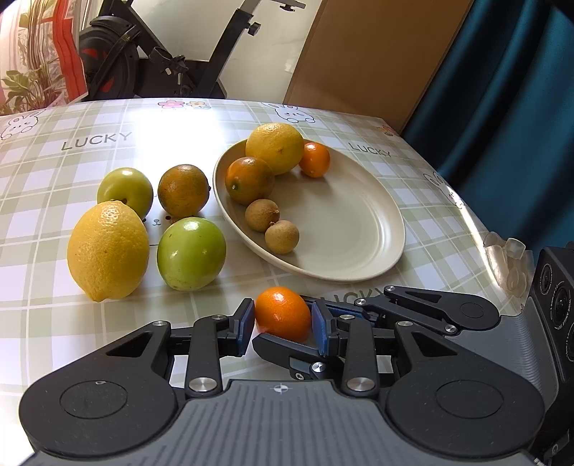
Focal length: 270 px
Where along the depth axis is the small orange kumquat seen at column 282, row 314, counting from the camera? Answer in cm. Round it. Digits only.

14

How much distance separates the camera from the cream oval plate seen at column 359, row 229? Answer in cm. Round it. Digits only.

26

How far into the scene is the large lemon seen at column 108, row 251, counting from the camera? Answer in cm. Round it. Digits only.

12

Camera-to-dark orange seen at column 183, row 190 range? Answer in cm. Round it. Digits only.

19

Please tell me the depth of the point at column 394, row 309 as seen from the camera. Answer in cm. Round it. Digits only.

15

Which is farther out, the point at column 365, row 191 or the point at column 194, row 104?

point at column 194, row 104

what is distance of the point at column 287, row 317 to the camera
Answer in cm. Round it. Digits only.

14

